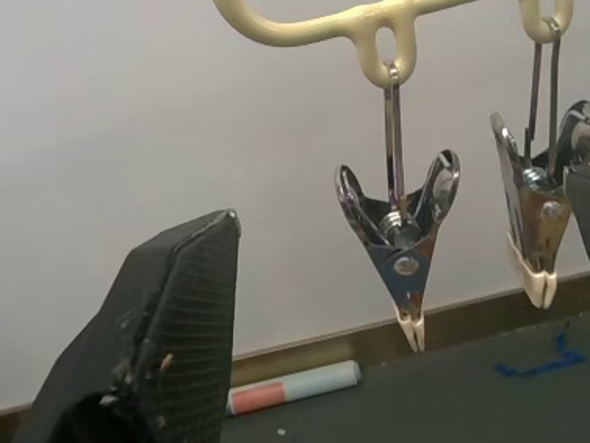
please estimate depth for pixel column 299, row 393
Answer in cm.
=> 100.9 cm
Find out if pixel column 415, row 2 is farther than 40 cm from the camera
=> no
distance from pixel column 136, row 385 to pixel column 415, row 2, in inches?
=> 6.9 in
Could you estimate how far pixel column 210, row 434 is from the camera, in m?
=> 0.086 m
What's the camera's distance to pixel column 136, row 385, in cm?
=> 6.8 cm
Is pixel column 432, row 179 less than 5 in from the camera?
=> no
